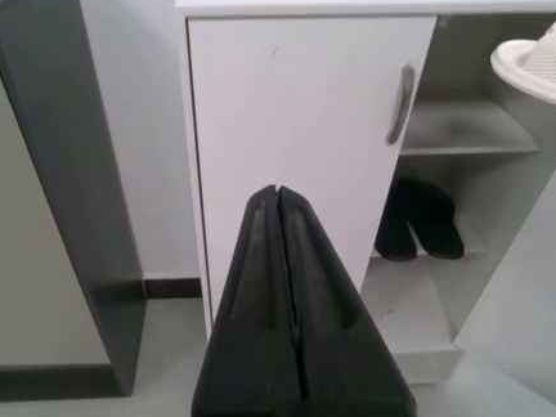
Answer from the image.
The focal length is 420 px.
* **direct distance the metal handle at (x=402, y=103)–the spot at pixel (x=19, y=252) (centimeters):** 50.0
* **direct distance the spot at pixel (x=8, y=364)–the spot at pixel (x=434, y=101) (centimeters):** 83.4
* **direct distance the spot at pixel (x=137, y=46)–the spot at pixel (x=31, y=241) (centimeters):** 32.5
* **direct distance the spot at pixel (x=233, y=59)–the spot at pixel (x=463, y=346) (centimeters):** 65.3
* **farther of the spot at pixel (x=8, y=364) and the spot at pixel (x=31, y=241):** spot at pixel (x=8, y=364)
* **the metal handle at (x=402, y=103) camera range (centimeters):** 44.4
